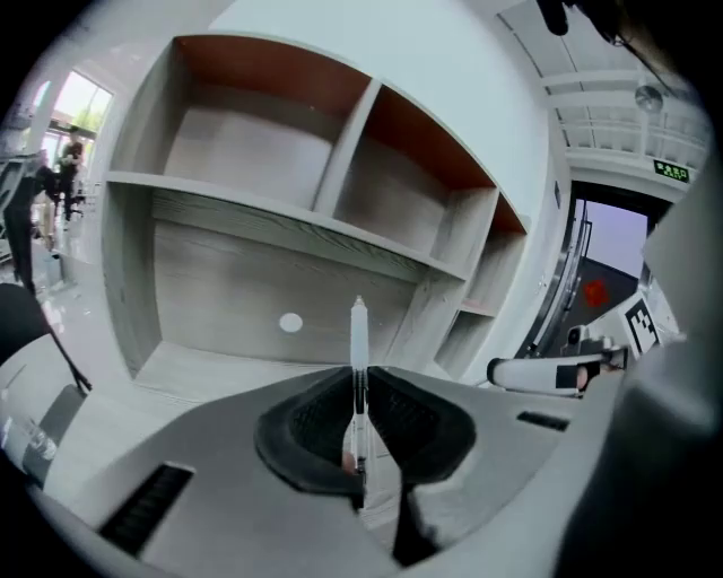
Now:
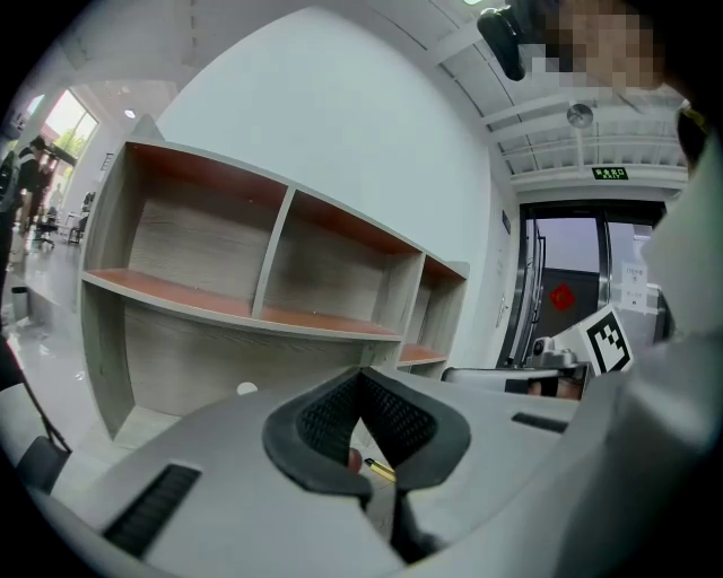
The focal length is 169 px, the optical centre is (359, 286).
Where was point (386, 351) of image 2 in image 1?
[446, 292]
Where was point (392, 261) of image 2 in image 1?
[457, 197]
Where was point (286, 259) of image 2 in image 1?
[349, 174]
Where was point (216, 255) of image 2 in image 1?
[270, 163]
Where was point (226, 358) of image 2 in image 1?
[270, 283]
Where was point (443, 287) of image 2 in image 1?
[497, 241]
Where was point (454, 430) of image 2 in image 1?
on the gripper
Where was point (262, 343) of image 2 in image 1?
[313, 268]
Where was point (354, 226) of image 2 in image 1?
[431, 143]
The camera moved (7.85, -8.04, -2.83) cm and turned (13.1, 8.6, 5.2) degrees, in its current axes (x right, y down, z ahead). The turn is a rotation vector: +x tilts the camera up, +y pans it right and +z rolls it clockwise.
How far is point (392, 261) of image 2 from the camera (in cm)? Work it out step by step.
Match in image 1: (457, 197)
Lens distortion: too large to triangulate
Depth ≈ 46.8 cm
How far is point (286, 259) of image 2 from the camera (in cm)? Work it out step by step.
Match in image 1: (349, 174)
Lens distortion: too large to triangulate
Depth ≈ 35.5 cm
